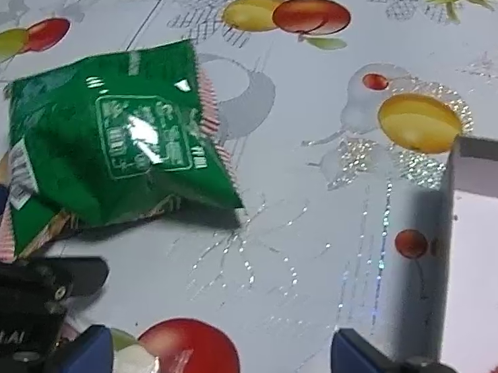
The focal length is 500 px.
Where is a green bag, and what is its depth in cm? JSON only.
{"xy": [112, 141], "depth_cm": 22.9}
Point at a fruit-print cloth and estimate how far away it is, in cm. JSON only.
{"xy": [355, 37], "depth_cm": 34.8}
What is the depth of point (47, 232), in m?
0.240
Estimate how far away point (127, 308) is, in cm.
23.9
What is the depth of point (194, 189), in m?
0.240
